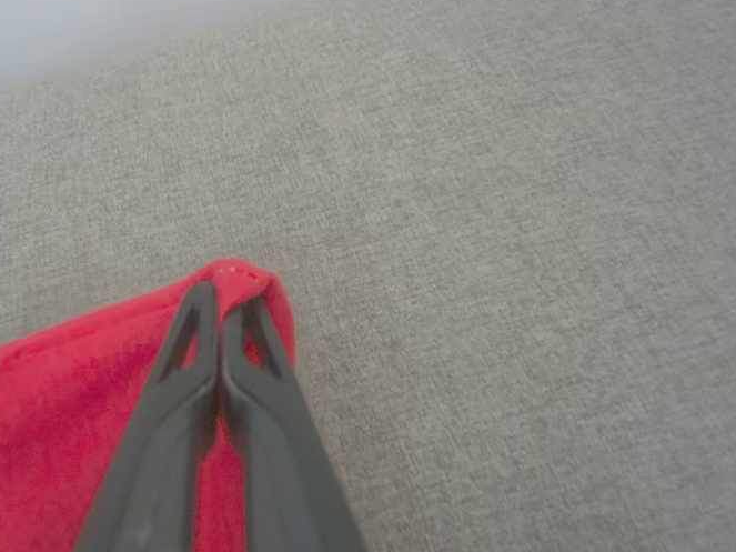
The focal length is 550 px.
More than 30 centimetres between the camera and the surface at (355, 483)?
No

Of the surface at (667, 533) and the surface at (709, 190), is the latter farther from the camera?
Yes

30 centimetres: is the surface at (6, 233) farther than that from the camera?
No

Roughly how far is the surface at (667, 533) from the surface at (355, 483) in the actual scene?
7.0 centimetres

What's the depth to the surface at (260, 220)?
16.9 centimetres

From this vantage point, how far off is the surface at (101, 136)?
18.7 centimetres

